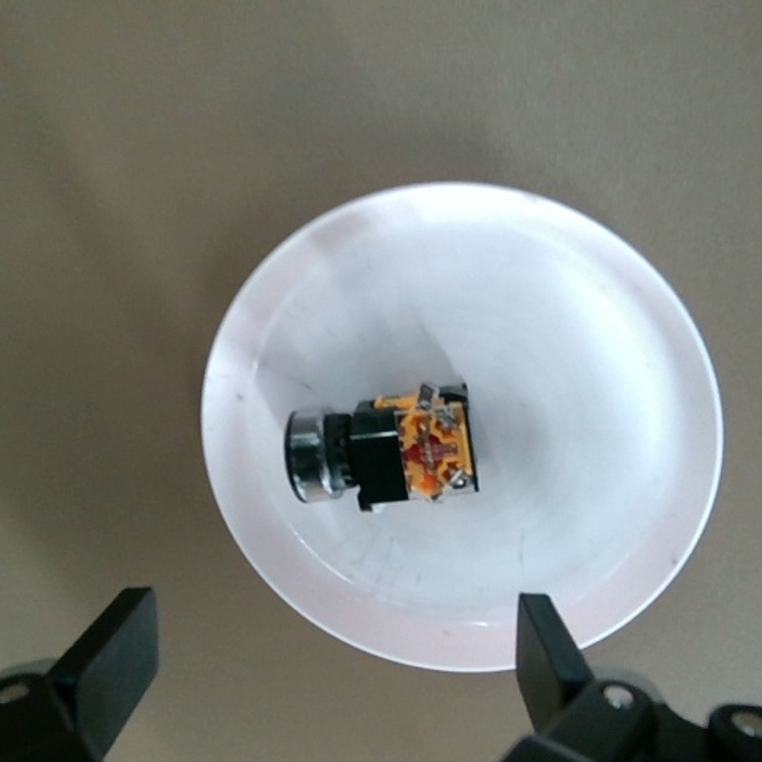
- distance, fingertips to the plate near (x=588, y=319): 12.5 cm.
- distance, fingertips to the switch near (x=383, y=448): 6.1 cm.
